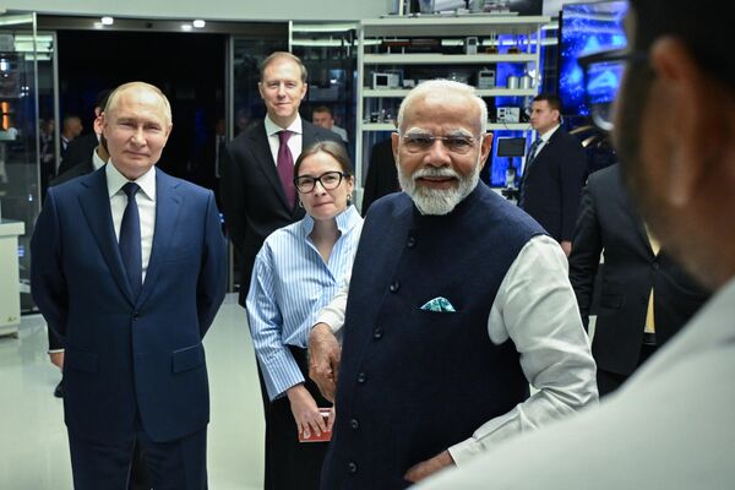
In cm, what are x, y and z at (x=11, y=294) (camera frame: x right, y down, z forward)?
(-262, 37, 707)

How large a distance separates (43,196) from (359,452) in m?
7.00

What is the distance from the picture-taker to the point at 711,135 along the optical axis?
47cm

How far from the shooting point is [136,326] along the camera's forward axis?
9.86 ft

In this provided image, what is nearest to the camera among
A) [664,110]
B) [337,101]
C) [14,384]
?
[664,110]

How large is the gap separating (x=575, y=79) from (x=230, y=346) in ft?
14.1

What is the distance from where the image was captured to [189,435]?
317 centimetres

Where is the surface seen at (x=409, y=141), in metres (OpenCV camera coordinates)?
(0.10, -0.23, 2.17)

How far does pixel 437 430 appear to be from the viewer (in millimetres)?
1979

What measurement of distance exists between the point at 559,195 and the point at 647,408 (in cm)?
662

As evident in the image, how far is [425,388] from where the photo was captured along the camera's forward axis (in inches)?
78.0

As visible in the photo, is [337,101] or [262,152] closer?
[262,152]

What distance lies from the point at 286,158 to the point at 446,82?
2.53 meters

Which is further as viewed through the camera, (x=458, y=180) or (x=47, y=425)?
(x=47, y=425)

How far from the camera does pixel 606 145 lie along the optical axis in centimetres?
893

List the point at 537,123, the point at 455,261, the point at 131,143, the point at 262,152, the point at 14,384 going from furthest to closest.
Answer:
the point at 537,123, the point at 14,384, the point at 262,152, the point at 131,143, the point at 455,261

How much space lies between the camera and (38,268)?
312cm

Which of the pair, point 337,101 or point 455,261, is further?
point 337,101

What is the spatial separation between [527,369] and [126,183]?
65.6 inches

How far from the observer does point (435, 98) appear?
2145 millimetres

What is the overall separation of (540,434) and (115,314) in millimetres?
2671

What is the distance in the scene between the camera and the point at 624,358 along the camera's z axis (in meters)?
3.42

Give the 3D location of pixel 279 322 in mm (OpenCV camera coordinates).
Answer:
(-287, 255, 3143)
